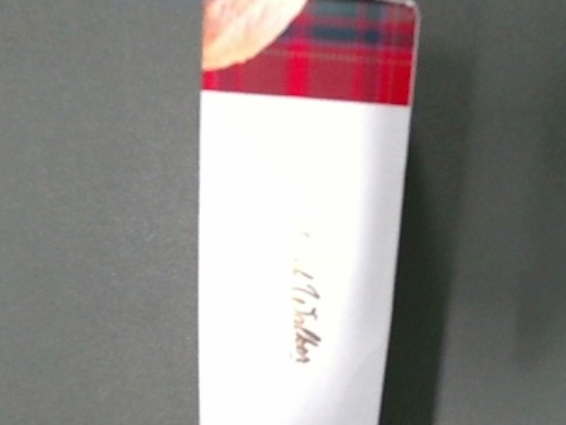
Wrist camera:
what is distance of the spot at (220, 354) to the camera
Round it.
Around 13 centimetres.
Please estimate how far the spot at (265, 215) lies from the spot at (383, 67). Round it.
Around 4 centimetres.
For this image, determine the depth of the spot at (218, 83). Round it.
Around 12 centimetres.
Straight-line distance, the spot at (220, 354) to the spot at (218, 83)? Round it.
Around 6 centimetres.
